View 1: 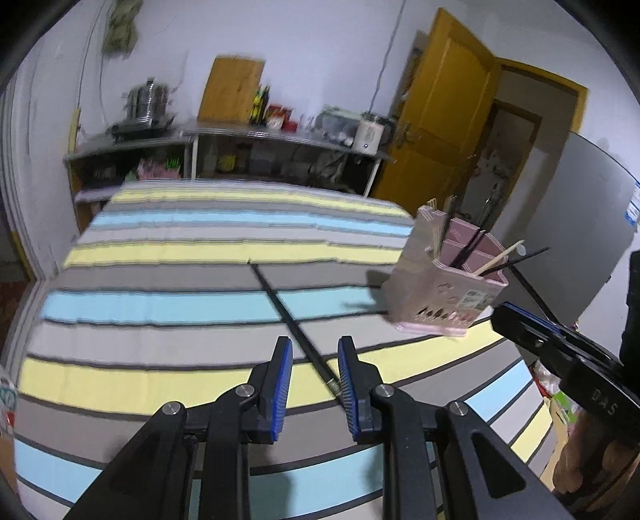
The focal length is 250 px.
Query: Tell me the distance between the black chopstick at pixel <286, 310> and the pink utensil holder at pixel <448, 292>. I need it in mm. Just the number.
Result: 202
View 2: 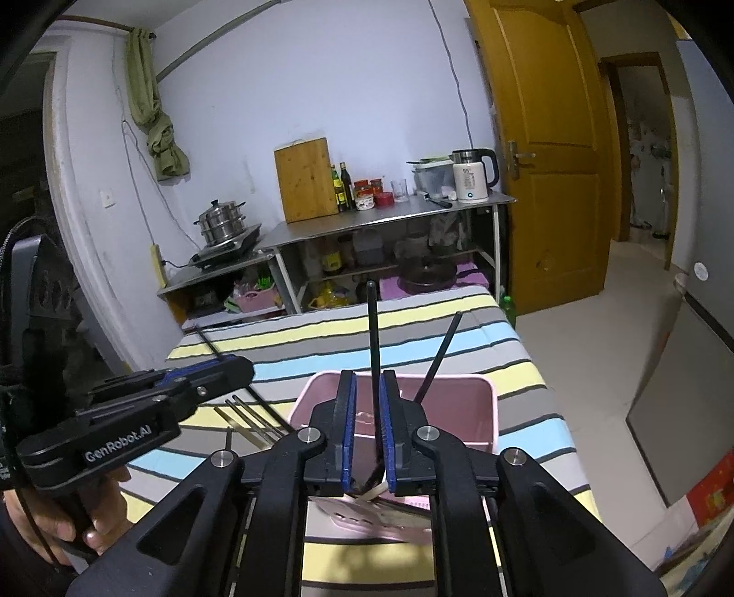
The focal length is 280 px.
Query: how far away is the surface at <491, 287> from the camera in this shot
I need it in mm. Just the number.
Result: 1352
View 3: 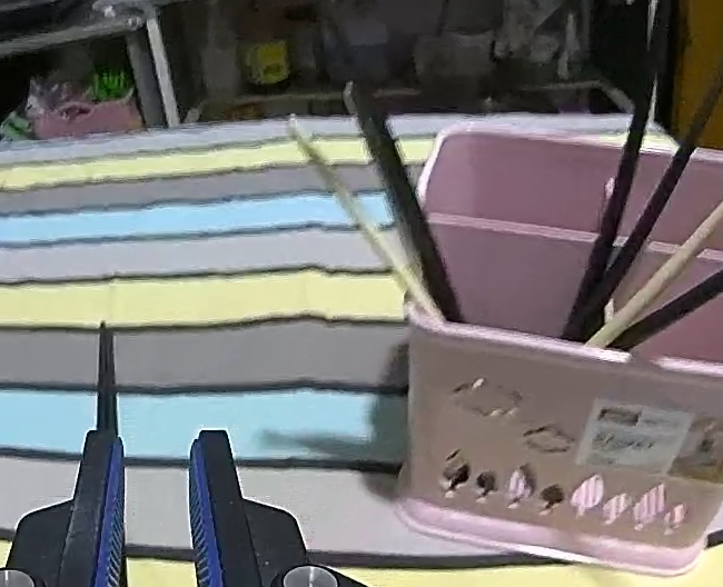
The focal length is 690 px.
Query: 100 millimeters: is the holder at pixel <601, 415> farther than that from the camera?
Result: Yes.
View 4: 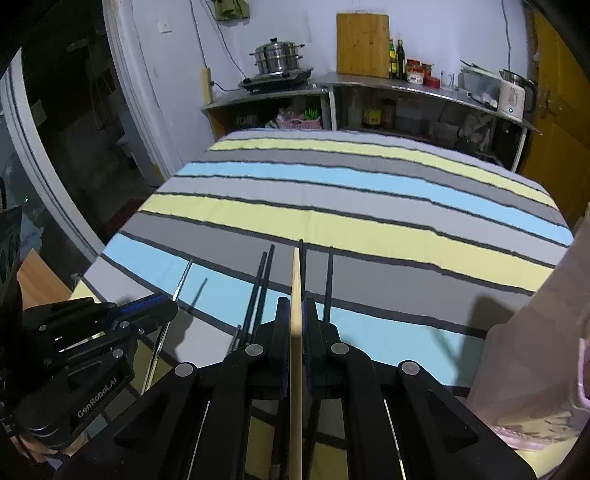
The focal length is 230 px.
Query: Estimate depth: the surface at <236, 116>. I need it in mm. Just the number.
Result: 1226
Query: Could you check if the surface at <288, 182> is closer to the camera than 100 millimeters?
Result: No.
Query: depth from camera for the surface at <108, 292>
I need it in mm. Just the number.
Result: 216
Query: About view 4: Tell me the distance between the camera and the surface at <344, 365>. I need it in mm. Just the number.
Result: 71
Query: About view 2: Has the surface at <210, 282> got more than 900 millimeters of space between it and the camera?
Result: Yes.
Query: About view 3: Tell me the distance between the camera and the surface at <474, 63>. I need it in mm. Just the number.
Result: 1541
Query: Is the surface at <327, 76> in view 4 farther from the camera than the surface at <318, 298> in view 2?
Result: No.
